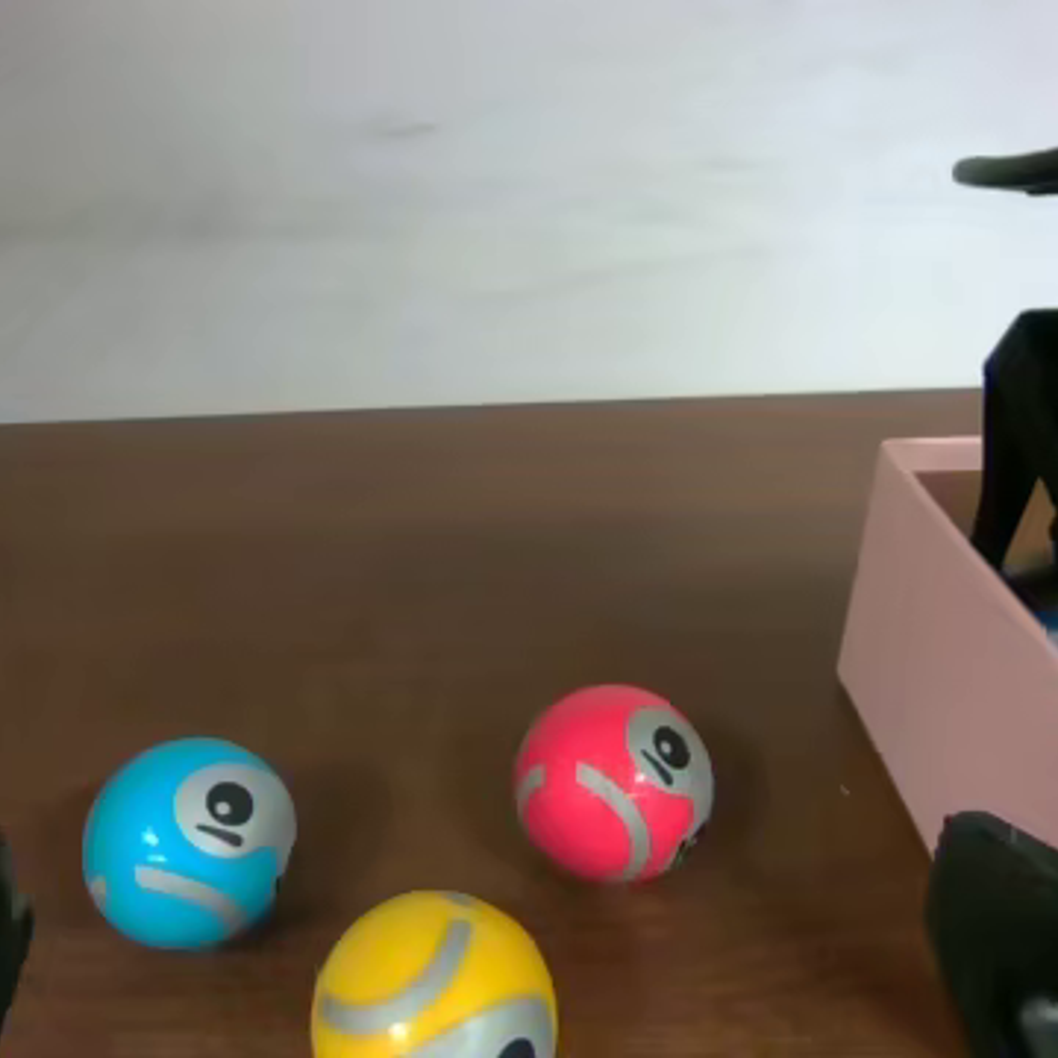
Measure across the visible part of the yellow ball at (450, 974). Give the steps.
True size ≈ 5.3 cm
Endpoints: (318, 974), (548, 974)
Size in pixels = 548 − 318 = 230 px
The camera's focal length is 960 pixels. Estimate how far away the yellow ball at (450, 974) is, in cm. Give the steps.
Depth = focal length × true size ÷ size in pixels = 960 × 5.3 ÷ 230 = 22.1 cm
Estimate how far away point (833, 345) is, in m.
0.607
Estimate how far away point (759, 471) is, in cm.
53.4
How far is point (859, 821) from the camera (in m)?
0.318
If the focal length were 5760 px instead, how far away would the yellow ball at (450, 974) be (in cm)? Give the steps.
Depth = focal length × true size ÷ size in pixels = 5760 × 5.3 ÷ 230 = 132.7 cm
